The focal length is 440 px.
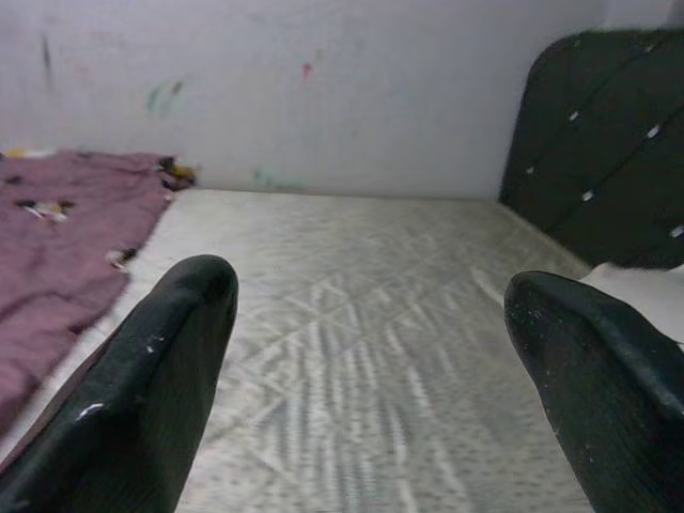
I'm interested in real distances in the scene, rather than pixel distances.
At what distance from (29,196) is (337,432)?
102.8 centimetres

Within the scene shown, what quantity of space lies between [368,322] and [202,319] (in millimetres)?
736

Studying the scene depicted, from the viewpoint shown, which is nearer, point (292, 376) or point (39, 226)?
point (292, 376)

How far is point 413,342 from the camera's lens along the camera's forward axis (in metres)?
0.76

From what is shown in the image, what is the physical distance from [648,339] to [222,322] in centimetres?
7.7

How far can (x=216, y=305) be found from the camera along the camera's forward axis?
87 millimetres

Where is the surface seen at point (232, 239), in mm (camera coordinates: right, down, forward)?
(-275, -39, 1068)

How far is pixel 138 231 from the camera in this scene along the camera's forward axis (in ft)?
3.38

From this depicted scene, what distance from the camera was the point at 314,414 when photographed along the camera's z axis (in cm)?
59.2

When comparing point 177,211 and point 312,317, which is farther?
point 177,211

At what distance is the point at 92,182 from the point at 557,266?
1268mm

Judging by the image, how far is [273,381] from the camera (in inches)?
25.35

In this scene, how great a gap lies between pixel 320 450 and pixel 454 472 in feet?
0.54

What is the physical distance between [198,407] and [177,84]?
1.40m

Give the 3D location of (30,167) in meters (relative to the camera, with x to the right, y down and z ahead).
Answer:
(-0.879, -0.248, 1.218)

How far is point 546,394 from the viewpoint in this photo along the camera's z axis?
0.283 ft

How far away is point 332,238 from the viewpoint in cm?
113.2

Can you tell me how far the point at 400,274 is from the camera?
99.1 centimetres

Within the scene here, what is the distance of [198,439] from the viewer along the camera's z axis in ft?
0.27

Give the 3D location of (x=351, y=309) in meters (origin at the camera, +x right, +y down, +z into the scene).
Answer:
(0.011, 0.103, 0.840)

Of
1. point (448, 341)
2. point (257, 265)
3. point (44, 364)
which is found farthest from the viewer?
point (257, 265)

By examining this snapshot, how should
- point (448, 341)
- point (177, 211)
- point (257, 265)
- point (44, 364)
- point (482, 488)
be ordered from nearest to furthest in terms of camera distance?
1. point (482, 488)
2. point (44, 364)
3. point (448, 341)
4. point (257, 265)
5. point (177, 211)
